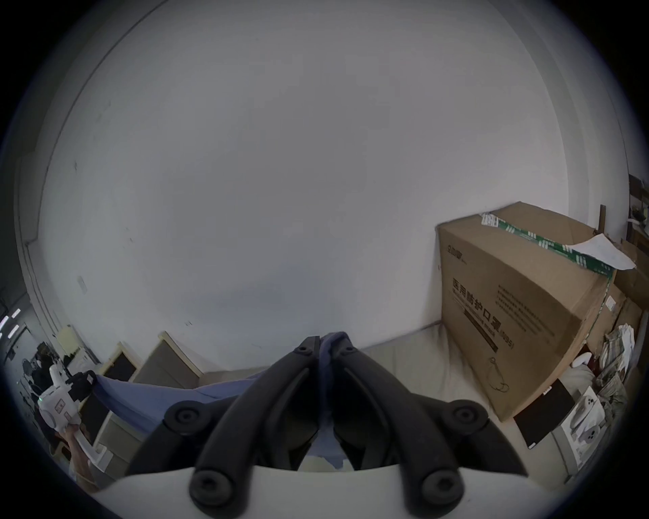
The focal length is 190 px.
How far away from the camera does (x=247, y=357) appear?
2.963 feet

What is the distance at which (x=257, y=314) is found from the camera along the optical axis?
0.79 metres

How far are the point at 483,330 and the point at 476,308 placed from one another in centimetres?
8.1

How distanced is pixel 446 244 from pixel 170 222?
1.11 m

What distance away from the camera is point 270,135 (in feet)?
1.76

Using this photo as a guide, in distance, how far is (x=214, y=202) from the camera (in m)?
0.61

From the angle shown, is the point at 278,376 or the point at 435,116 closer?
the point at 278,376

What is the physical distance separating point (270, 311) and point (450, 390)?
794 millimetres

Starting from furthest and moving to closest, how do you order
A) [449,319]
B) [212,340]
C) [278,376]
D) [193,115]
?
1. [212,340]
2. [449,319]
3. [193,115]
4. [278,376]

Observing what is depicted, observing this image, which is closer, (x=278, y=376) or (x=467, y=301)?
(x=278, y=376)

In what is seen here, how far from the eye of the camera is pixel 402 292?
0.77 meters

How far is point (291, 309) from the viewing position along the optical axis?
2.573 ft

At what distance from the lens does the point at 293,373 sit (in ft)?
0.24

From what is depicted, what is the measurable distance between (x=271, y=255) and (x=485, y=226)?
78.2cm

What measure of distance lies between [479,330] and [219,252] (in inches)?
39.20

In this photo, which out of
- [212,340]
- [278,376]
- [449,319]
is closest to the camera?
[278,376]

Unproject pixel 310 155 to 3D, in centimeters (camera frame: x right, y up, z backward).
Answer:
(-4.6, 34.2, -56.7)

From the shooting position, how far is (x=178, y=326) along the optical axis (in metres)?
0.83

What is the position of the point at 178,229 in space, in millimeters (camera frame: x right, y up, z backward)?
(-604, 127, -640)

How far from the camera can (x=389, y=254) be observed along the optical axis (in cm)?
70.2

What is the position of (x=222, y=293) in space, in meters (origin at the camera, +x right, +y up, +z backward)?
(-0.441, -0.144, -0.752)

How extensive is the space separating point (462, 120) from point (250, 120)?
794 mm

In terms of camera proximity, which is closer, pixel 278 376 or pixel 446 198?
pixel 278 376
